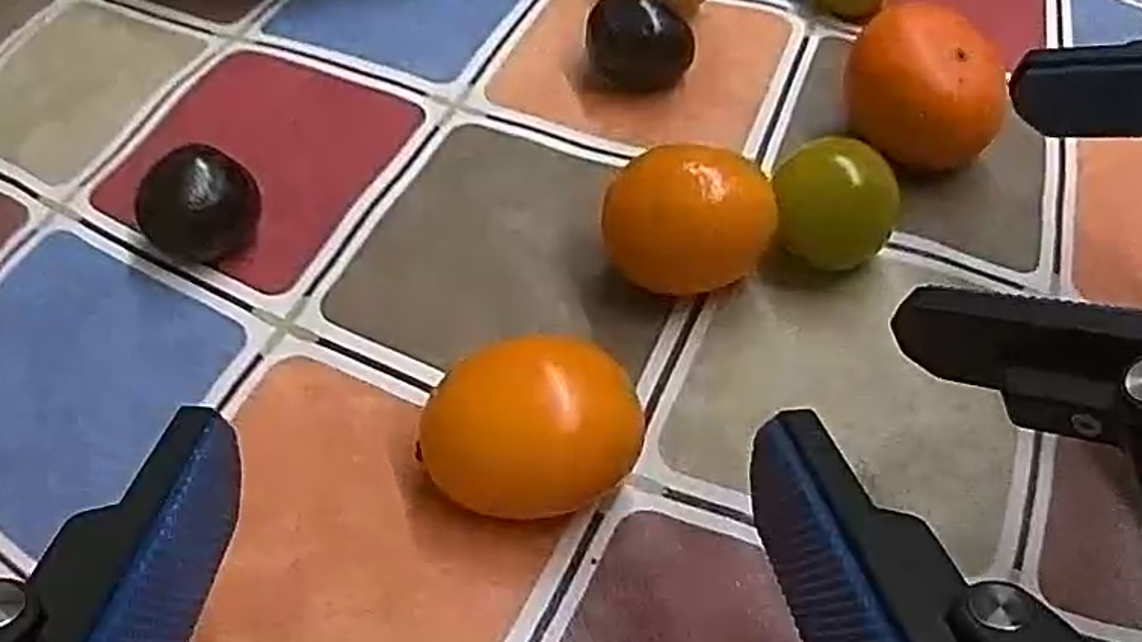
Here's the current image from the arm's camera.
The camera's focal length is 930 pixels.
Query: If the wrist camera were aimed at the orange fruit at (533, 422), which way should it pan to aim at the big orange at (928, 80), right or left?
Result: right
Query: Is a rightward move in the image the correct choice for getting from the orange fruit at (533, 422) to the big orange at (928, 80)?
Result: yes
